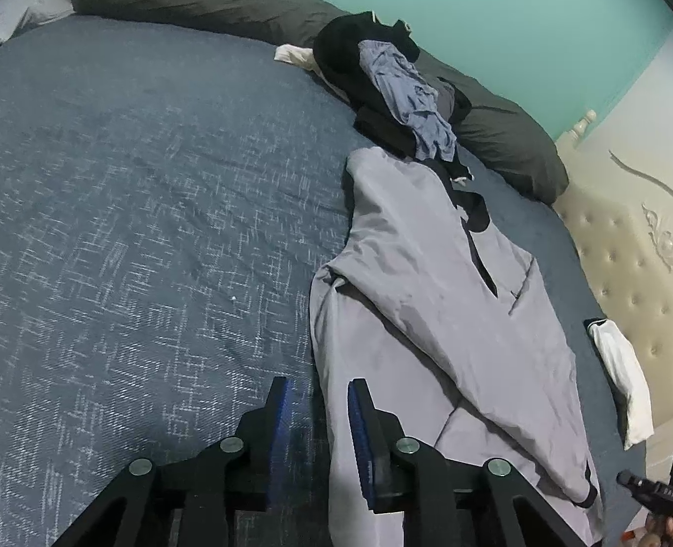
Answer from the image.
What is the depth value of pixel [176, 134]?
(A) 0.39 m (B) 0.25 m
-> B
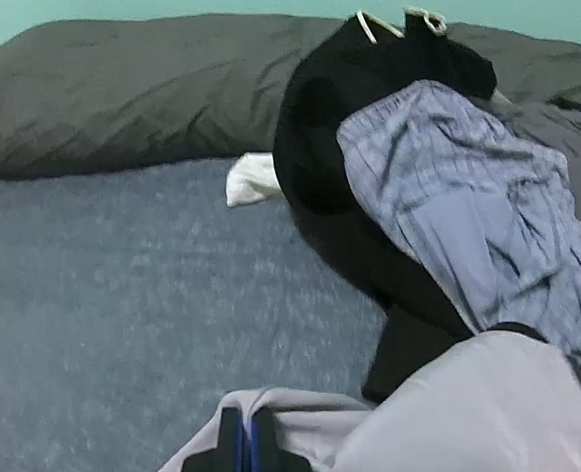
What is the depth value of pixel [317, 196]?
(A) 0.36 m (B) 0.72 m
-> A
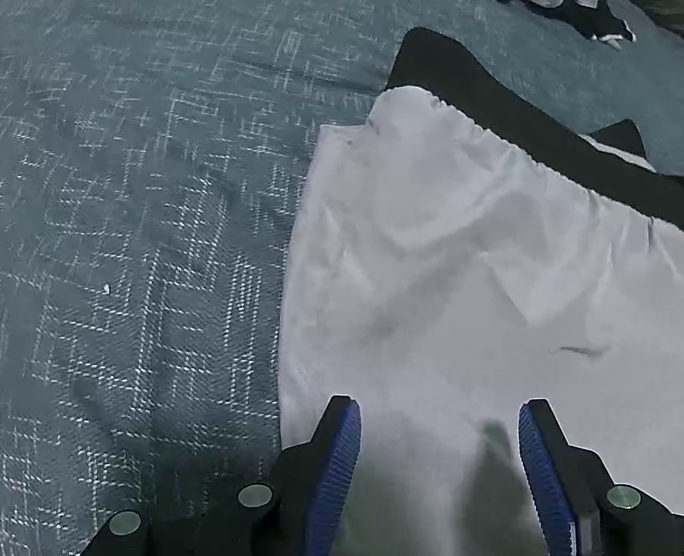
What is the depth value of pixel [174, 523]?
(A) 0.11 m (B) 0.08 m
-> B
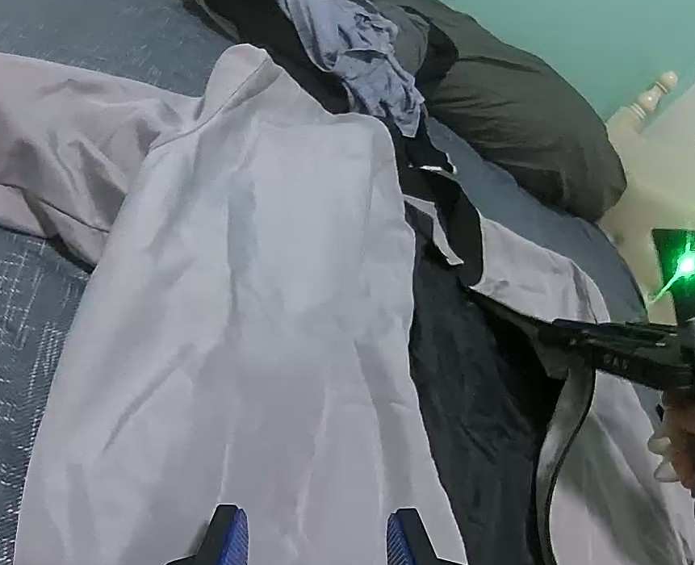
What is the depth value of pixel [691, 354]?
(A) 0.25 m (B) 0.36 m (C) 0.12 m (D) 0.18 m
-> A
